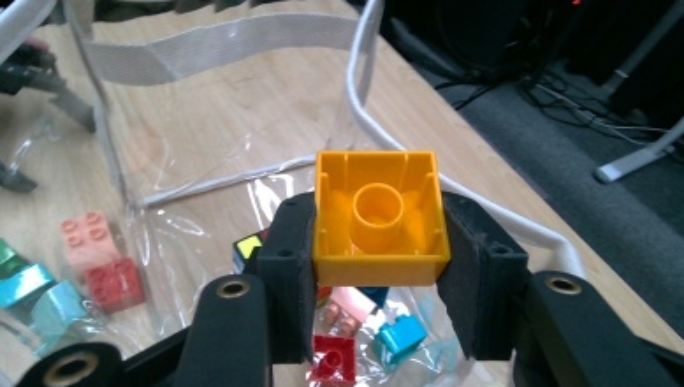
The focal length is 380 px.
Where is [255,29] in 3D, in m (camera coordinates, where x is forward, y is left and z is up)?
(0.250, 0.056, 0.107)

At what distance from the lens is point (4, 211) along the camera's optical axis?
30.8 centimetres

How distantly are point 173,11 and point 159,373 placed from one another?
0.185 m

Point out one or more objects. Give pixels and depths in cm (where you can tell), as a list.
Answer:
- blue brick [401,336]: 27.6 cm
- colour cube [247,248]
- orange brick [380,217]
- red brick [333,363]: 27.2 cm
- bag [192,46]: 22.1 cm

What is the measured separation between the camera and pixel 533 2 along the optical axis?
1.586m

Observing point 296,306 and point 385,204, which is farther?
point 385,204

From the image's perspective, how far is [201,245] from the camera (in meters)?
0.322

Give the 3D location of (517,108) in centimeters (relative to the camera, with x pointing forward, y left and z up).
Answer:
(169.5, -78.2, 37.9)

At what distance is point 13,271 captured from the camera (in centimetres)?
26.0

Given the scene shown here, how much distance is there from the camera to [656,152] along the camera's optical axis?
1.604 m

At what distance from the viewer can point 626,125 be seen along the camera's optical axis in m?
1.766

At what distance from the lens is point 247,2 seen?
22.2cm

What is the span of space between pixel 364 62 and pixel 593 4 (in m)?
1.406

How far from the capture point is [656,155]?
161.0 centimetres

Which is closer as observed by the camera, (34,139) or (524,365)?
(524,365)

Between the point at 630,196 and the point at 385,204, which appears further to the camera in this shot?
the point at 630,196

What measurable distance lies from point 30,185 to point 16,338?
126 mm

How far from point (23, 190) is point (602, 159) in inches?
73.49
